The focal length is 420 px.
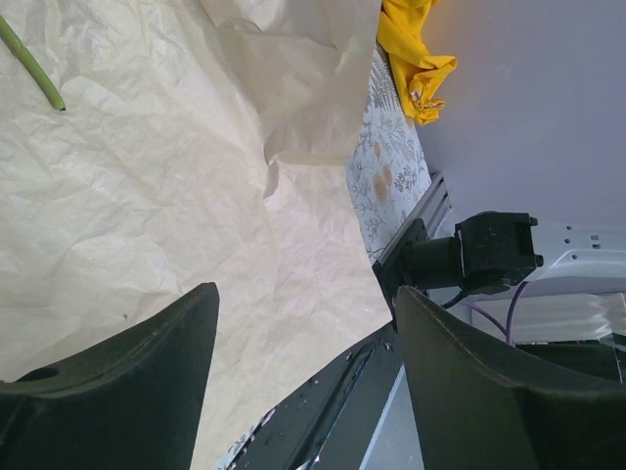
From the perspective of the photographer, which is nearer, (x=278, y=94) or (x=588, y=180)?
(x=278, y=94)

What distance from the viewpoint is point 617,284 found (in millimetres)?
758

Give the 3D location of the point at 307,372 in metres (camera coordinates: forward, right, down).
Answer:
(0.323, -0.004, 0.106)

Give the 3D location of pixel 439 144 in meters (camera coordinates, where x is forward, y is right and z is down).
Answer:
(0.783, 0.236, -0.169)

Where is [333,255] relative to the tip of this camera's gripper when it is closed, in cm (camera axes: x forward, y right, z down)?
(22.2, 1.9, -0.3)

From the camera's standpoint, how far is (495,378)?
70 millimetres

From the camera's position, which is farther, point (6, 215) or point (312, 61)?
point (312, 61)

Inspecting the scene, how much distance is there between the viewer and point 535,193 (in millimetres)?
754

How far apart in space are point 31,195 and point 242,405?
17.1 centimetres

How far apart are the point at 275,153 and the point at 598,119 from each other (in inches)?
23.81

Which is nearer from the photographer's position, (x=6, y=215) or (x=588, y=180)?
(x=6, y=215)

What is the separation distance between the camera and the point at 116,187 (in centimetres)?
22.2

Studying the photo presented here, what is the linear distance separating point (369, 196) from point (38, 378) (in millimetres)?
452

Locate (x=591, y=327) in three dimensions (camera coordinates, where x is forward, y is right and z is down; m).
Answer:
(0.691, 0.465, 0.154)

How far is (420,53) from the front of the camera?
0.612 metres

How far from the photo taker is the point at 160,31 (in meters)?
0.244

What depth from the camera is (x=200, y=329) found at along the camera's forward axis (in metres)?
0.124

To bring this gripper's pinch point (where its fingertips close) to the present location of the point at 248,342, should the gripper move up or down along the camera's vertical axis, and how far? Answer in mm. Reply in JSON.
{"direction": "down", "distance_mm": 52}

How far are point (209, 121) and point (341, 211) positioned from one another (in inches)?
5.83

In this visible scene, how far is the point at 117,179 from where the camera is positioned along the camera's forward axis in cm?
22.3

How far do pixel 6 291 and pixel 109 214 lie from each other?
0.061m

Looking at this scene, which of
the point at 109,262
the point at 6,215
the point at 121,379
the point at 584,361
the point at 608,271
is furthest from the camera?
the point at 584,361

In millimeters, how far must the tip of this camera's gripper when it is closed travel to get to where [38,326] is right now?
118

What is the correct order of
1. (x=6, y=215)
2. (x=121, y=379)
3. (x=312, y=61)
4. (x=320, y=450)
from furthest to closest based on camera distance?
(x=320, y=450), (x=312, y=61), (x=6, y=215), (x=121, y=379)

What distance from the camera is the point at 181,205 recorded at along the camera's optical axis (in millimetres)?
257

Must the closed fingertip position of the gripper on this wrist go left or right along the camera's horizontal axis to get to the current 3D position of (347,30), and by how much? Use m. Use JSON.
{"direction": "right", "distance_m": 0.023}

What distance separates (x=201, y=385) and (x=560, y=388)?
97mm
